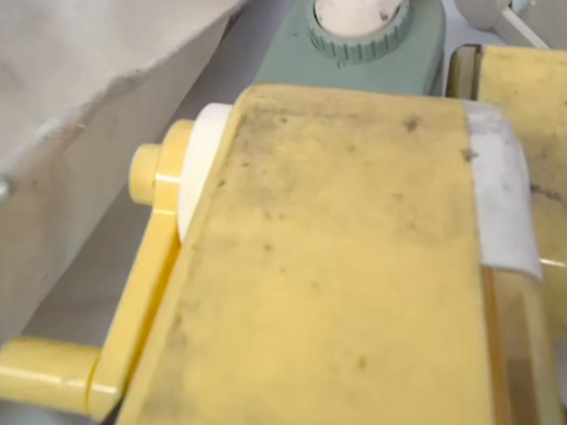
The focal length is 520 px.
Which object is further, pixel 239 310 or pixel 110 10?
pixel 110 10

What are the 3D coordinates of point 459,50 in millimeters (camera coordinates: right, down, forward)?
(63, -54, 176)

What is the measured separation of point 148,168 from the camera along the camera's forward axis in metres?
0.121

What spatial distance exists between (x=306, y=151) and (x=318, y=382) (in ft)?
0.132

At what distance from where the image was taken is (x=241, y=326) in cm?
8.2

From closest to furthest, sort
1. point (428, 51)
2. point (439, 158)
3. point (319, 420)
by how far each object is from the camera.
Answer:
point (319, 420)
point (439, 158)
point (428, 51)

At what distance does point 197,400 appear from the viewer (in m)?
0.078

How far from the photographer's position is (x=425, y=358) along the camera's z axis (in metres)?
0.077

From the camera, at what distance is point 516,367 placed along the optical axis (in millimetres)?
76

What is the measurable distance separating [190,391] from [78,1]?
0.126 meters

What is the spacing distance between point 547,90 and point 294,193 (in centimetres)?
11.2

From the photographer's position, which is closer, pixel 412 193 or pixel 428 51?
pixel 412 193

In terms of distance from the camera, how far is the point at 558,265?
139 millimetres

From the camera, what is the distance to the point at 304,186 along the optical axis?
9.6cm

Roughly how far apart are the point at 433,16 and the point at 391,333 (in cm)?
11.6

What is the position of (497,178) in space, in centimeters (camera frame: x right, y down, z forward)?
(3.9, -0.6, 9.4)

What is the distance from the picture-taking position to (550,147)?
5.96 inches

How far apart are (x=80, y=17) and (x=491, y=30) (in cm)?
18.3

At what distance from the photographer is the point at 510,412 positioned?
73mm

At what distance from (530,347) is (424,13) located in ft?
0.381

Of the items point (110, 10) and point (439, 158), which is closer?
point (439, 158)

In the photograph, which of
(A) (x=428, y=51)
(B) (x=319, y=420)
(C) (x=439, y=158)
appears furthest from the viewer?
(A) (x=428, y=51)

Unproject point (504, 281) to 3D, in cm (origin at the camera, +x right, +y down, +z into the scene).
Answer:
(3.5, 1.0, 8.3)
